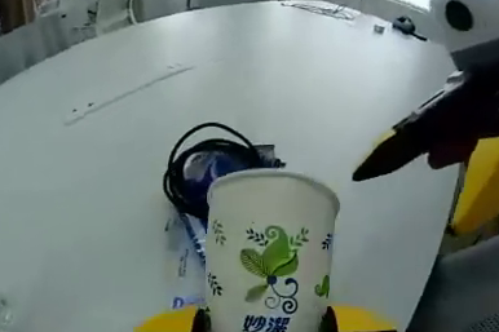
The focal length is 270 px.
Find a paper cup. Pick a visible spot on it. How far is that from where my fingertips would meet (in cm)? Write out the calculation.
Where the fingertips would meet: at (260, 294), depth ~ 12.4 cm
Paper cup: at (273, 217), depth ~ 10.8 cm
Ahead = object depth - fingertip depth = 10.8 - 12.4 = -1.6 cm
Right of the fingertips ~ 0.6 cm
Down from the fingertips ~ -3.9 cm
Distance = sqrt(ahead**2 + right**2 + down**2) = sqrt((-1.6)**2 + 0.6**2 + (-3.9)**2) = 4.3 cm
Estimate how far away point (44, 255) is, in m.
0.222
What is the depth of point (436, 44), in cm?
124.9
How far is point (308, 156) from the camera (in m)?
0.363
